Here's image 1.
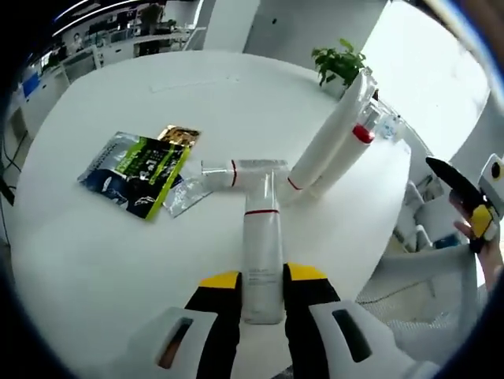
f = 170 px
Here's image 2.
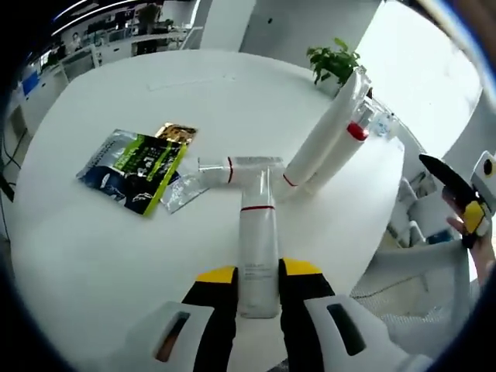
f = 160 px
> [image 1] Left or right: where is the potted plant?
Right.
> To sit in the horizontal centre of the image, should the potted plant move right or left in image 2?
Left.
